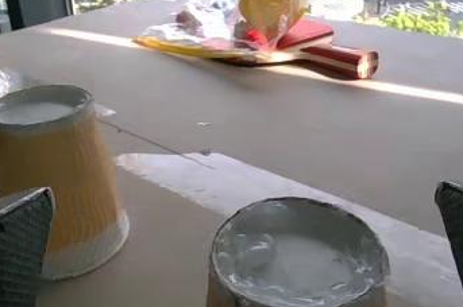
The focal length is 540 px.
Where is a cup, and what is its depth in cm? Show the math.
Pixel: (47, 143)
Opposite edges: (32, 88), (78, 273)
Apparent size = sqrt((78 - 32)^2 + (273 - 88)^2) = 191 px
Actual size ≈ 10.1 cm
Depth = focal length * actual size / apparent size = 540 * 10.1 / 191 = 28.6 cm
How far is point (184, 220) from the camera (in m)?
0.324
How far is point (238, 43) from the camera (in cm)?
58.9
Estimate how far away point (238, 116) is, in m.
0.452
